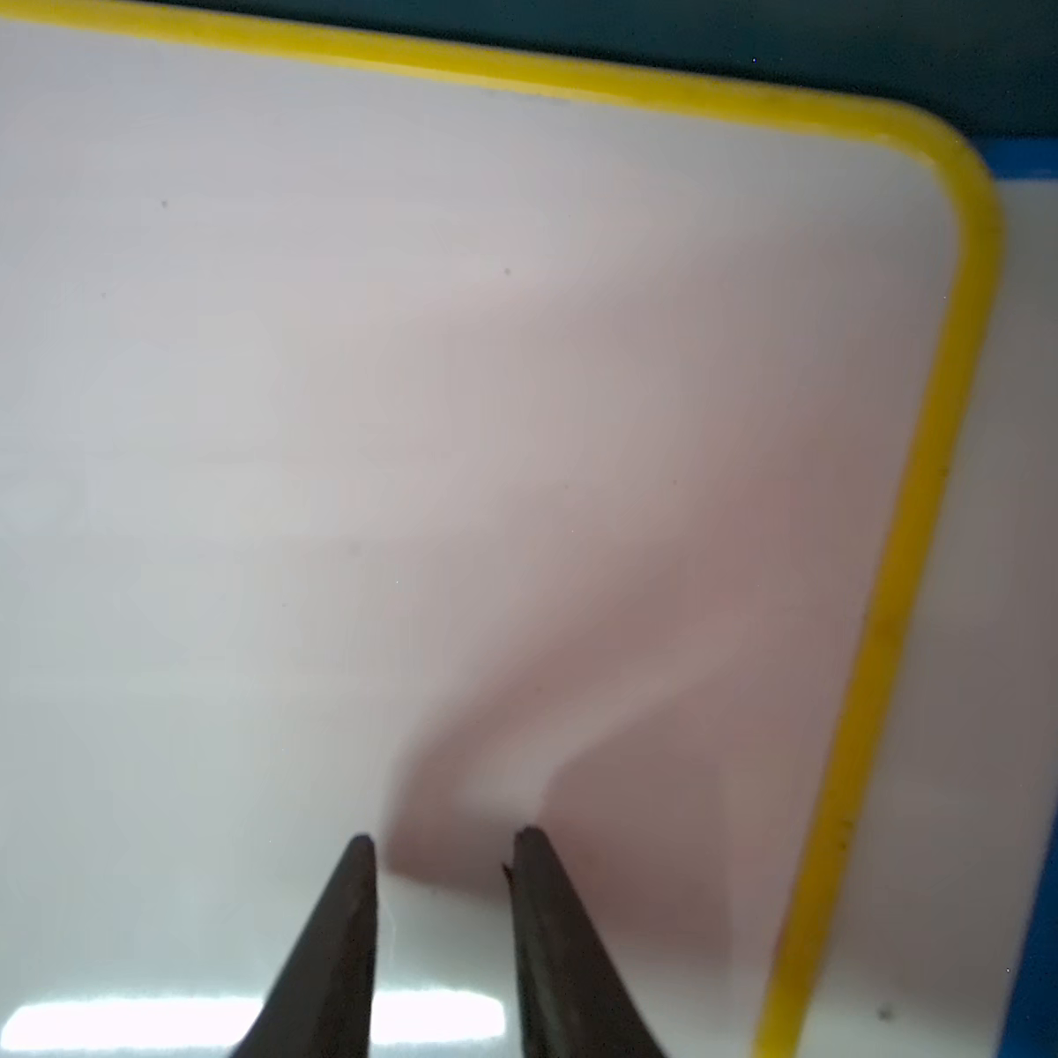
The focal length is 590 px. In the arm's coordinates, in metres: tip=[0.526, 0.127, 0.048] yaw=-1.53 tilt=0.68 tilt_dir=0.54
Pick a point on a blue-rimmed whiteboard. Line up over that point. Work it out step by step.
Blue-rimmed whiteboard: pixel (1035, 641)
Going straight down, the gripper lands at: (469, 853)
Offset right in the image ≈ 0.082 m
Offset up in the image ≈ 0.035 m
Image right, in the arm's axes = (cos(yaw), sin(yaw)) = (cos(-1.53), sin(-1.53)) = (0.041, -0.999)
Image up, in the arm's axes = (-sin(yaw), cos(yaw)) = (0.999, 0.041)
Move = offset right · image right + offset up · image up = 0.082 · (0.041, -0.999) + 0.035 · (0.999, 0.041) = (0.038, -0.080) m
Goal = tip + move = (0.526, 0.127) + (0.038, -0.080) = (0.564, 0.047) m
Distance to move = √(0.038² + (-0.080)²) = 0.089 m
Lined up already (within 0.02 m)? 0.089 ≥ 0.02, so no
